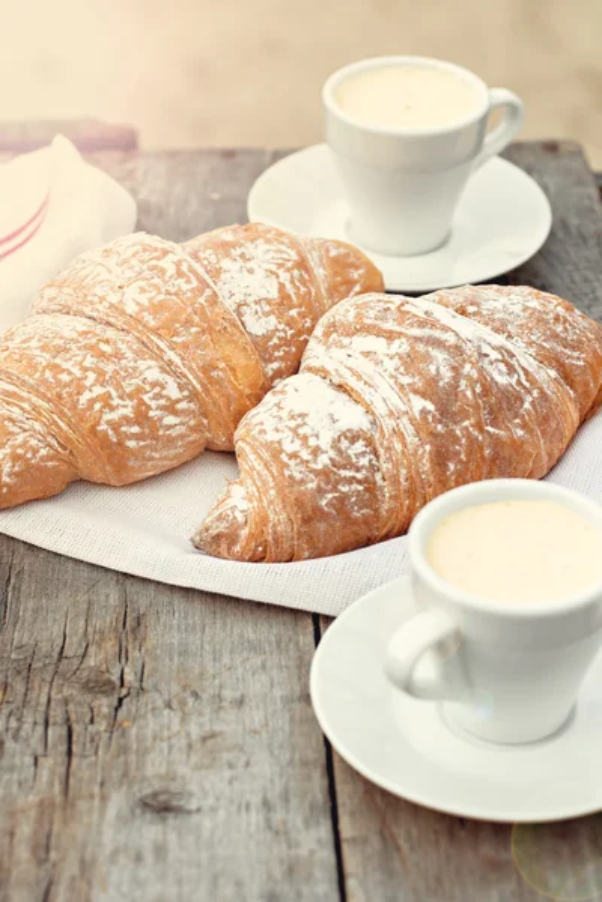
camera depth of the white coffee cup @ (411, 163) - 0.711 metres.
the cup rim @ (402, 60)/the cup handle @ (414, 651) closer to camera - The cup handle.
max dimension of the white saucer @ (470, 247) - 0.131 metres.
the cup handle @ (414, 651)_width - 0.020 metres.
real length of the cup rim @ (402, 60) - 0.070 metres.
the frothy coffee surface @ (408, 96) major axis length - 0.061 metres.
